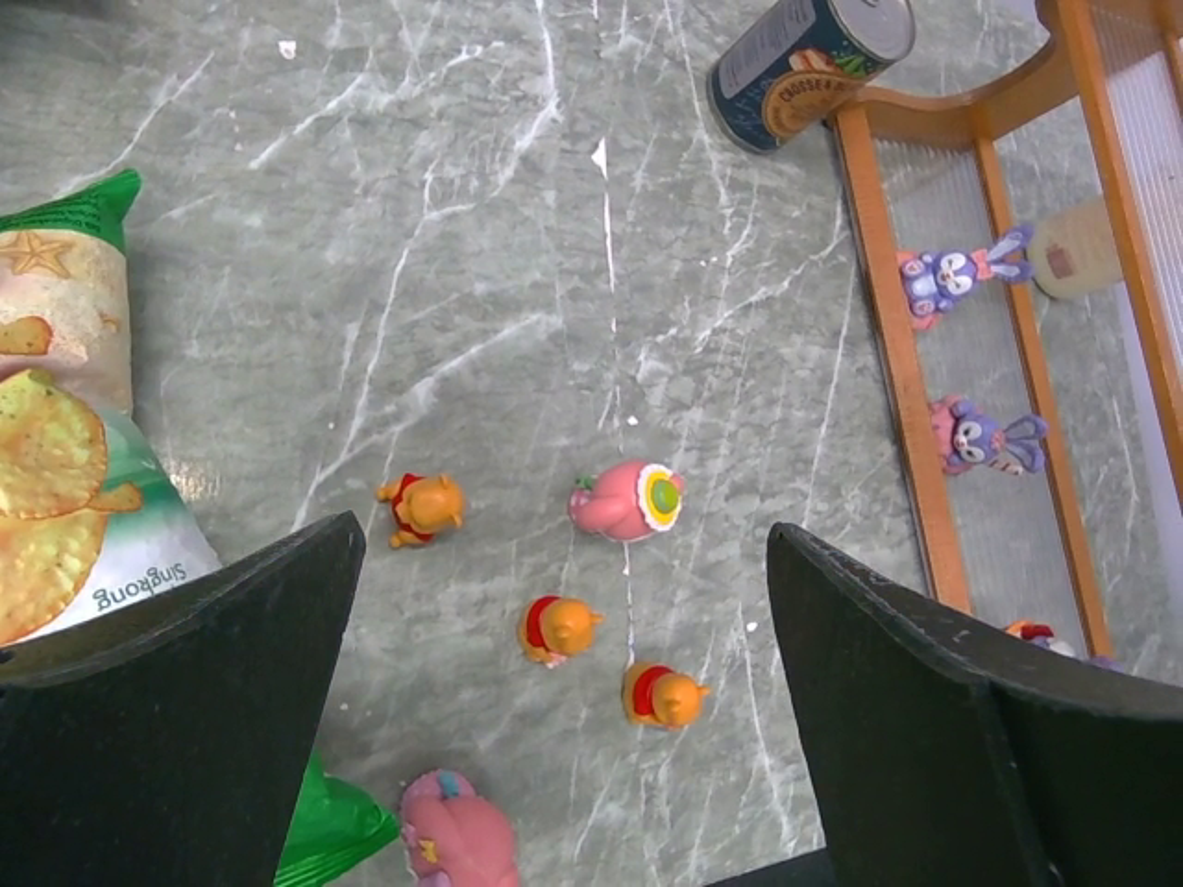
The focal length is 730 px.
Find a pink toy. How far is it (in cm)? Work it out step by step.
Location: (631, 503)
Edge pixels: (617, 541), (633, 461)
Apparent size = sqrt((633 - 617)^2 + (541 - 461)^2) = 82 px
Actual size: about 3.9 cm
Distance = focal length * actual size / apparent size = 730 * 3.9 / 82 = 34.7 cm
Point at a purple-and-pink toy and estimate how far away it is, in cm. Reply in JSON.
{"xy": [971, 438], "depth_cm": 49.5}
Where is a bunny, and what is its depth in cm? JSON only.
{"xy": [938, 278], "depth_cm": 51.4}
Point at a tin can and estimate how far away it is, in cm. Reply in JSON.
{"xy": [810, 54], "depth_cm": 41.6}
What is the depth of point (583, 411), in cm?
40.0
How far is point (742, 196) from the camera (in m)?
0.486
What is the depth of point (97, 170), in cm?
30.4
